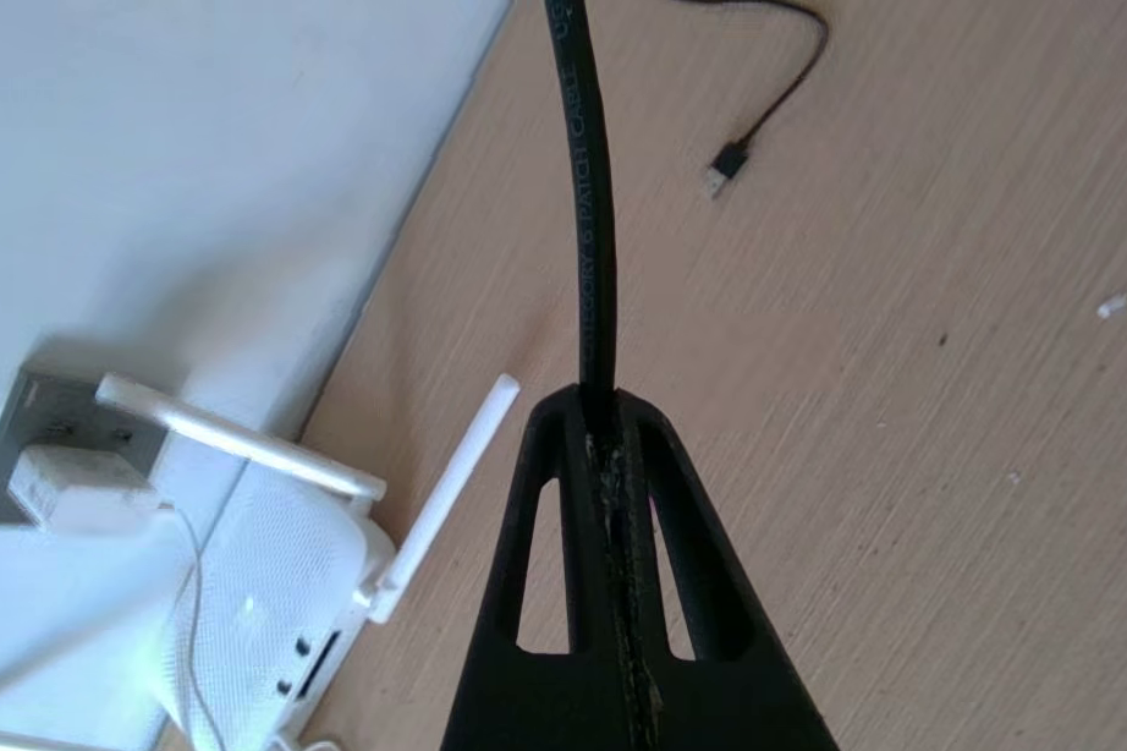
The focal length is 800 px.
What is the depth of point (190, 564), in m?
0.520
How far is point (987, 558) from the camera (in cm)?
33.5
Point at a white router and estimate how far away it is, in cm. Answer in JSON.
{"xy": [258, 612], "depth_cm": 48.2}
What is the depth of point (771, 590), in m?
0.377
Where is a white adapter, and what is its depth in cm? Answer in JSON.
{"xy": [70, 491], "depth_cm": 38.6}
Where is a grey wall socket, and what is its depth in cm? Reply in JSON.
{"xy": [6, 453], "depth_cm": 39.1}
